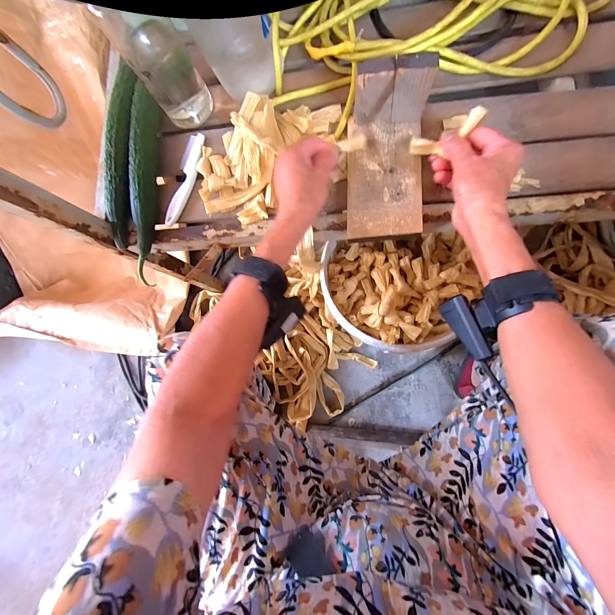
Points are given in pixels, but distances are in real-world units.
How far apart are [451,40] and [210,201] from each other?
36.1cm

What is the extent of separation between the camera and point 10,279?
2.485 feet

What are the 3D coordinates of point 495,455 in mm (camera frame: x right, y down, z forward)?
(190, 150, 280)

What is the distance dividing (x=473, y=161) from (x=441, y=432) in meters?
0.295

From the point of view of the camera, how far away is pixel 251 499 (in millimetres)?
278

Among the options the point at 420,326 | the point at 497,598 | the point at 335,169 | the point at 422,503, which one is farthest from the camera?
the point at 420,326

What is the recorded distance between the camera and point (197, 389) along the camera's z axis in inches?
8.81

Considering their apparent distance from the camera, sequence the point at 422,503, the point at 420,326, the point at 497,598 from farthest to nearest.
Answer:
1. the point at 420,326
2. the point at 422,503
3. the point at 497,598

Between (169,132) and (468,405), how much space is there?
53.4cm

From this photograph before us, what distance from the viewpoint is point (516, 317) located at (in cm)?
23.6

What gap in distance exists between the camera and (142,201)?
14.39 inches

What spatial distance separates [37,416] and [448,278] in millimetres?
1052

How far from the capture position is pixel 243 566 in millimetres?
263

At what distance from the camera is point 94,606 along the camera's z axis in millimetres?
122

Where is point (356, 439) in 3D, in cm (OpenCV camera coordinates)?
(10.9, 29.3, 61.4)

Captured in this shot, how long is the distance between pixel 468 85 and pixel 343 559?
55.8cm

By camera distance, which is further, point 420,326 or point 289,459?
point 420,326

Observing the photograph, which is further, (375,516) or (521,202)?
(521,202)

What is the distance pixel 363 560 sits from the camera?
249 mm

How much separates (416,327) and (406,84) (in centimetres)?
29.8

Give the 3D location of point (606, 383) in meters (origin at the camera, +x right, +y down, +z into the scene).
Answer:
(0.213, 0.054, 0.197)

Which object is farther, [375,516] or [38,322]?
[38,322]

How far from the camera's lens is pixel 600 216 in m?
0.316
